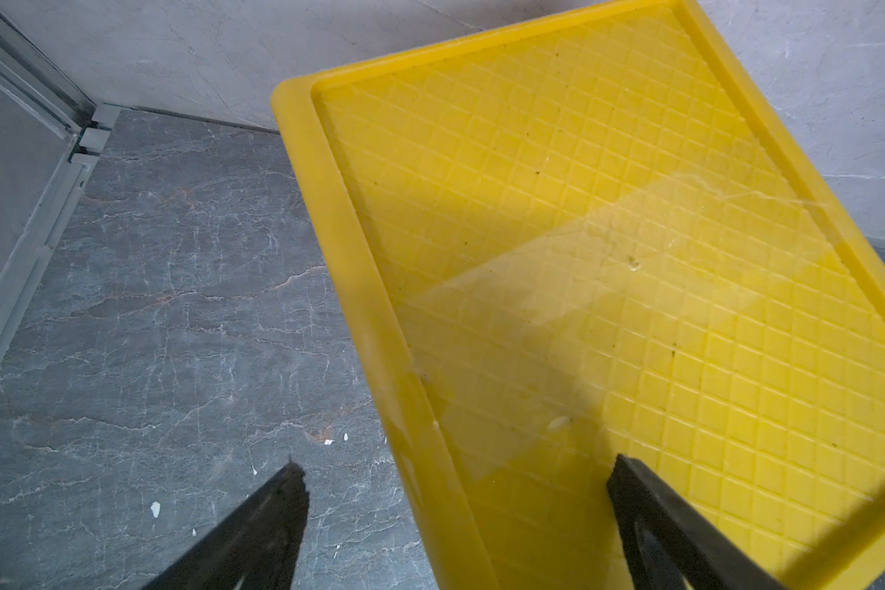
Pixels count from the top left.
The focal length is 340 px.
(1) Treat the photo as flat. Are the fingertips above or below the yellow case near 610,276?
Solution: Below.
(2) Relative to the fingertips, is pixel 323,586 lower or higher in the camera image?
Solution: Lower.
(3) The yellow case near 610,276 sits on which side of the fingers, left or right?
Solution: Right.
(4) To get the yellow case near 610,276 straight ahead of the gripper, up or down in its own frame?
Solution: Up.
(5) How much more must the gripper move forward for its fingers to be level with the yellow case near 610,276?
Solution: Approx. 4 centimetres.
